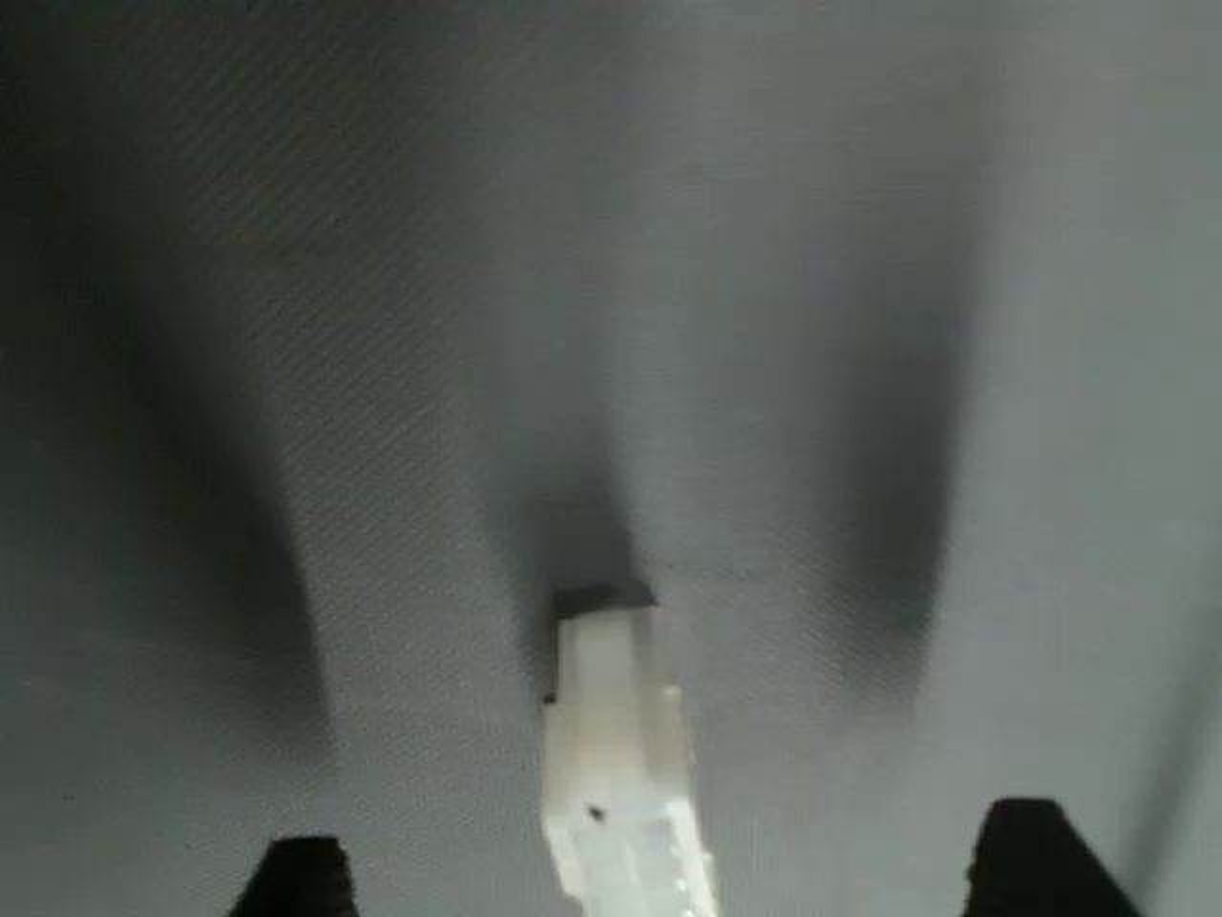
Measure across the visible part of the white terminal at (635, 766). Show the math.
Actual size ≈ 1.2 cm
Endpoints: (541, 784), (689, 756)
Size in pixels = √((689 − 541)² + (784 − 756)²) = 151 px
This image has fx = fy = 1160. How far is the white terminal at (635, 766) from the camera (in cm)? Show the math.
Depth = focal length × actual size ÷ size in pixels = 1160 × 1.2 ÷ 151 = 9.2 cm
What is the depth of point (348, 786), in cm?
12.4
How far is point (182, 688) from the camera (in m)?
0.12
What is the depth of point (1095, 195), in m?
0.09
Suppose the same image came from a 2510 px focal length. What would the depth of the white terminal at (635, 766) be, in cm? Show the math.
Depth = focal length × actual size ÷ size in pixels = 2510 × 1.2 ÷ 151 = 19.9 cm
